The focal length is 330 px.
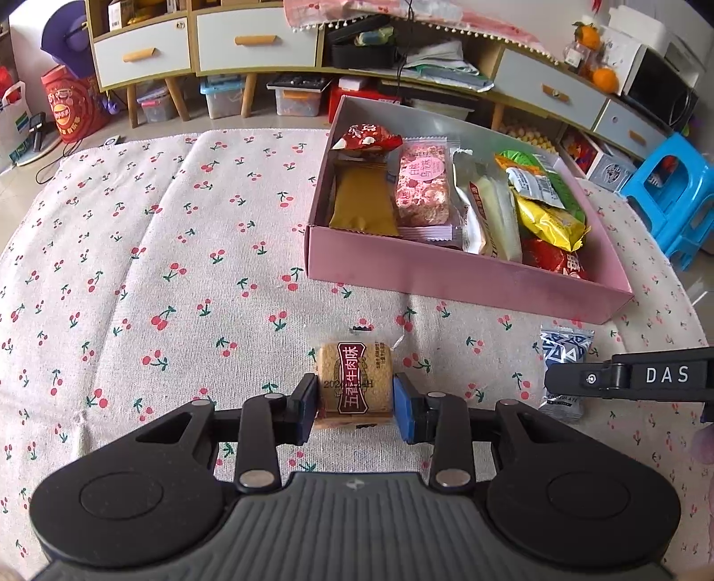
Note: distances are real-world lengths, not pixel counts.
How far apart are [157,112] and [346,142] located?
1.102 m

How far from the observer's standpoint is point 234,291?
0.645 feet

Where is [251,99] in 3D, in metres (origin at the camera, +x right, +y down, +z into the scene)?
(-0.335, -0.666, 0.901)

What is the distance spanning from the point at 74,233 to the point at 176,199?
10.5 centimetres

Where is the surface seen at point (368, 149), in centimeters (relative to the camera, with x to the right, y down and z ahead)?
(1.0, -11.0, 22.0)

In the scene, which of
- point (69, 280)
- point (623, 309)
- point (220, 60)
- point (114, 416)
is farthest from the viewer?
point (220, 60)

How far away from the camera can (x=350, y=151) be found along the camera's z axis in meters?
0.221

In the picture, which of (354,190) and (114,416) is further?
(354,190)

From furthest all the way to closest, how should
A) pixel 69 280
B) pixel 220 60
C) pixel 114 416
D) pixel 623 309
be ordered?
1. pixel 220 60
2. pixel 623 309
3. pixel 69 280
4. pixel 114 416

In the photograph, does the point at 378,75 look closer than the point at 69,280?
No

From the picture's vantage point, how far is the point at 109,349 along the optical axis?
0.164 meters

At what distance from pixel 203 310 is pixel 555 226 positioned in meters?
0.245

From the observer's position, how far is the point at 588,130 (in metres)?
0.900

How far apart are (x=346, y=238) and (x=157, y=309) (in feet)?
0.413

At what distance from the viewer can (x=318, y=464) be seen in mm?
149

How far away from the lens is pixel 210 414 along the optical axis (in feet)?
0.284

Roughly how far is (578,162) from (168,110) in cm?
163.1

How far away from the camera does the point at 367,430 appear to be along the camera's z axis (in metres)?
0.161

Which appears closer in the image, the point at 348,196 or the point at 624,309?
the point at 348,196

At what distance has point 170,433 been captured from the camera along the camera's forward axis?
0.253 feet

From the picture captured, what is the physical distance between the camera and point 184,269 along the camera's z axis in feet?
0.665

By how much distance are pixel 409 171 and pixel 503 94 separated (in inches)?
38.47

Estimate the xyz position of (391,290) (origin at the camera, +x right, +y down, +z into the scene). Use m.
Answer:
(0.024, -0.008, 0.212)
